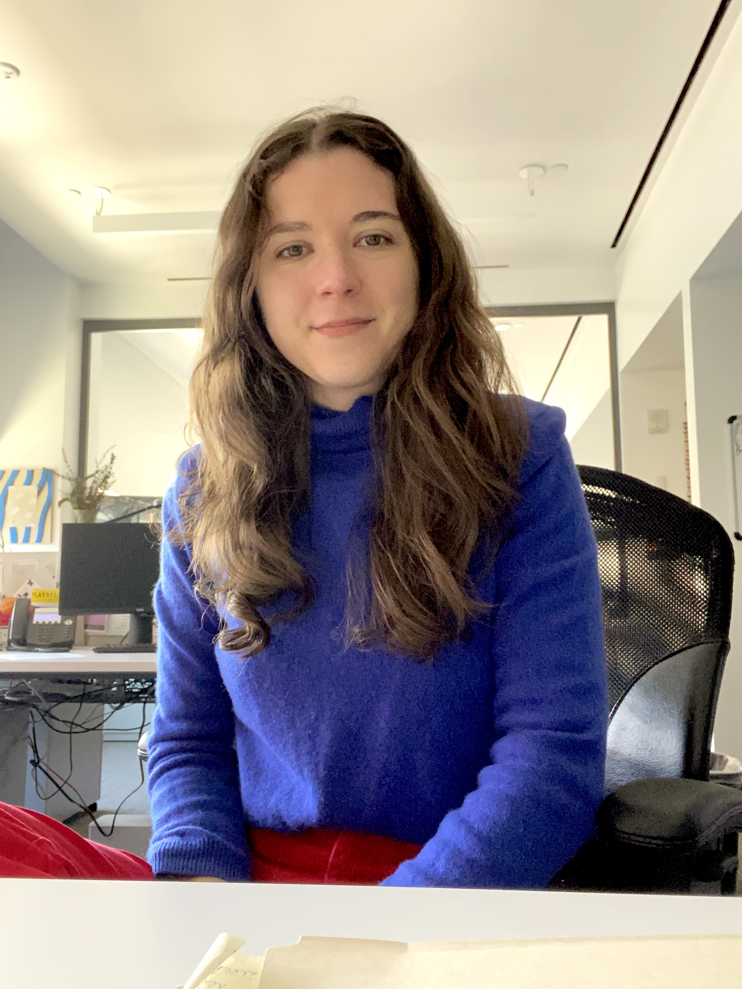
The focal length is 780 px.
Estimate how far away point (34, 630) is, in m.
2.838
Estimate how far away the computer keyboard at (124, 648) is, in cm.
266.8
